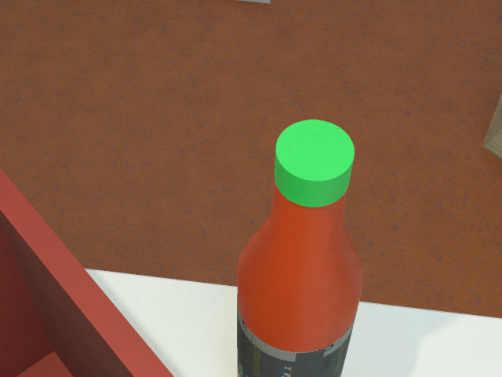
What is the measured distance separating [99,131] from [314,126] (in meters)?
1.509

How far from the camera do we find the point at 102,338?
13.21 inches

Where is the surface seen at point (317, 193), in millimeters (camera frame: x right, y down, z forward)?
(25, 2, 311)

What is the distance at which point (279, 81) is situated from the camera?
6.164ft

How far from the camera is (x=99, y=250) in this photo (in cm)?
160.7

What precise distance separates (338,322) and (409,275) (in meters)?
1.239

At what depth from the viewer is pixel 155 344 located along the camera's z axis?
20.32 inches

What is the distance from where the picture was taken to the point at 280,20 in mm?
1997

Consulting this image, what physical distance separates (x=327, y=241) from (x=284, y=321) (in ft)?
0.164

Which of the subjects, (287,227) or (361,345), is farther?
(361,345)

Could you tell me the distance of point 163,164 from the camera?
173.3 centimetres

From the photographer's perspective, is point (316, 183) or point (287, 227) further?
point (287, 227)

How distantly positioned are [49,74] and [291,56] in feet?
1.842

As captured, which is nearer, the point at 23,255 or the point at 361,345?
the point at 23,255

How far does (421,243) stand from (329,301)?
1.297 m

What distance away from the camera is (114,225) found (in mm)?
1641

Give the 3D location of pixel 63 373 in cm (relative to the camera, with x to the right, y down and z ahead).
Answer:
(-11.5, 11.3, 50.1)

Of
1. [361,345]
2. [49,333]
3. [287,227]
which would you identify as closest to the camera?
[287,227]

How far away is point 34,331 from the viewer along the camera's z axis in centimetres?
47.9

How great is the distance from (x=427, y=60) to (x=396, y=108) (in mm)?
174

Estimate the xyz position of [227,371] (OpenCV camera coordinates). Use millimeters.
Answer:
(-14, 113, 506)

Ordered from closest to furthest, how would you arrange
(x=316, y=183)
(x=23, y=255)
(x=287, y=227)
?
(x=316, y=183)
(x=287, y=227)
(x=23, y=255)

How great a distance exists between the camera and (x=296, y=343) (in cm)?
38.2
